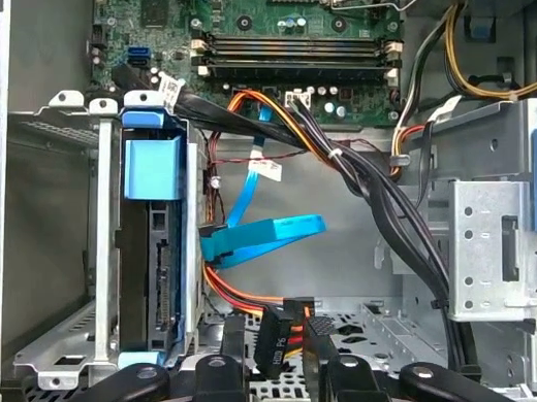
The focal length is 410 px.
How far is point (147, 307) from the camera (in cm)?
18.2
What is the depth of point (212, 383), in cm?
10.2
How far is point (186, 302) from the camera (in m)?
0.19
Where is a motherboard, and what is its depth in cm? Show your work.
Position in the image: (232, 18)
Opposite edges: (94, 27), (401, 27)
Apparent size = 401 - 94 = 307 px
Actual size: about 24.0 cm
Distance from the camera = focal length * actual size / apparent size = 410 * 24.0 / 307 = 32.1 cm
